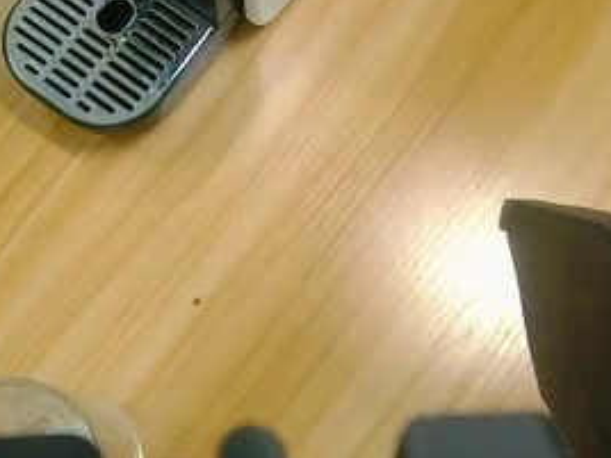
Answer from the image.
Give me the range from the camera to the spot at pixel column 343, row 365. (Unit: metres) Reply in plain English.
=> Relative to the camera, the spot at pixel column 343, row 365 sits at a depth of 0.311 metres.
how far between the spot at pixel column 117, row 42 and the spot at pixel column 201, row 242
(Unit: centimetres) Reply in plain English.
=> Measured point to point, the spot at pixel column 117, row 42 and the spot at pixel column 201, row 242 are 10.0 centimetres apart.
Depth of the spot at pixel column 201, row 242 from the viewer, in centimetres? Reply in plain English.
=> In this image, the depth of the spot at pixel column 201, row 242 is roughly 32.1 centimetres.
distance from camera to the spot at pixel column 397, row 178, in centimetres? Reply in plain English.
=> In camera coordinates, the spot at pixel column 397, row 178 has a depth of 33.4 centimetres.
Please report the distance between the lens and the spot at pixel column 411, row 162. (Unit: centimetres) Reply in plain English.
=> The distance between the lens and the spot at pixel column 411, row 162 is 33.7 centimetres.
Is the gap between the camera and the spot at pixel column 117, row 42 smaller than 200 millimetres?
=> No.
